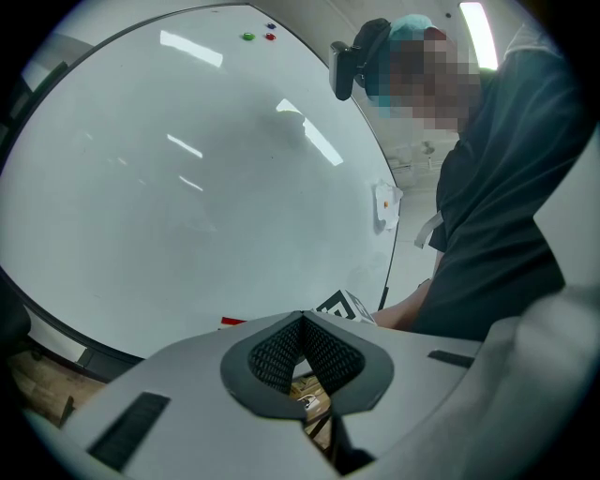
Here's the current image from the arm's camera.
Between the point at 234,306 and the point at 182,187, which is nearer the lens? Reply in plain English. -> Of the point at 234,306 and the point at 182,187, the one nearer the lens is the point at 182,187.
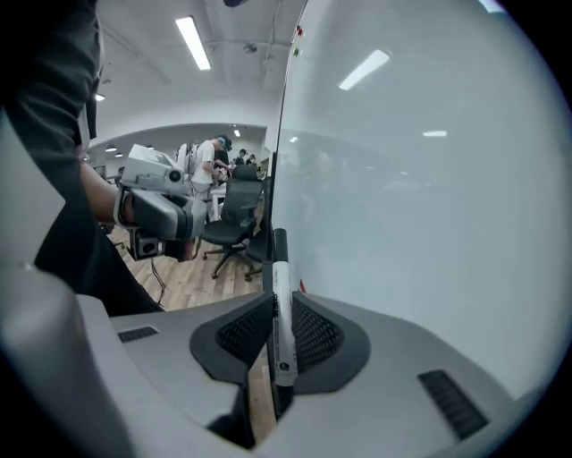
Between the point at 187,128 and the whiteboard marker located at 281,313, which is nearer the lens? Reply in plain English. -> Of the point at 187,128 and the whiteboard marker located at 281,313, the one nearer the lens is the whiteboard marker located at 281,313.
